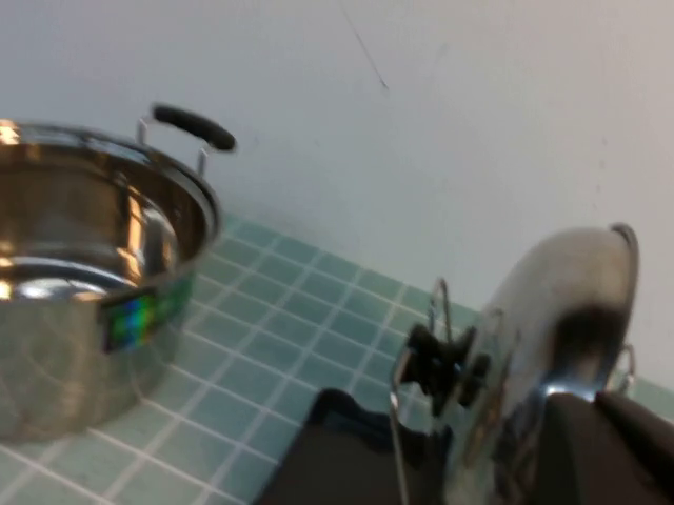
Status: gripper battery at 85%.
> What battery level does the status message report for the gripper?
85%
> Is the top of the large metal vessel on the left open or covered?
Open, not covered
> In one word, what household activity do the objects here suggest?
Cooking
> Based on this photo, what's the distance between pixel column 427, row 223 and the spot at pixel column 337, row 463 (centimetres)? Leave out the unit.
28.0
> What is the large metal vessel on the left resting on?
It is resting on a green tiled surface with pale grid lines.
